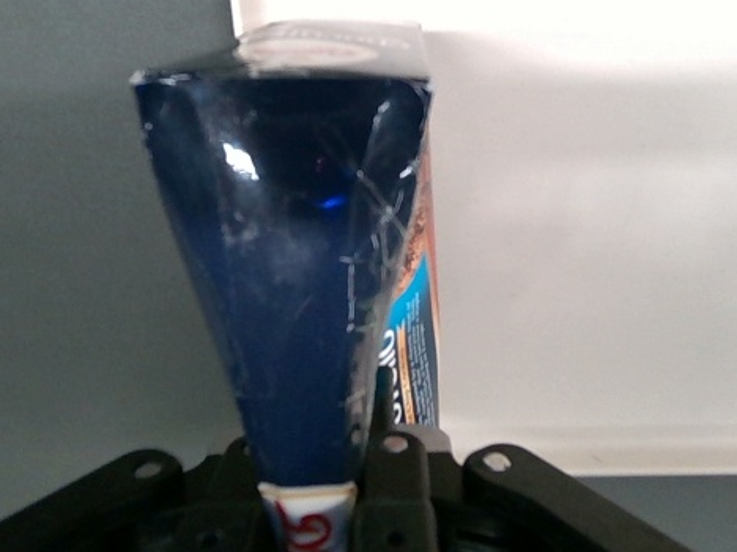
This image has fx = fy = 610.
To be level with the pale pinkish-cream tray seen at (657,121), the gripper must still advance six centimetres.
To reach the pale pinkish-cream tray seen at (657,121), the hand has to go right.
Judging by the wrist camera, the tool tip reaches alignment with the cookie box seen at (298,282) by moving up.
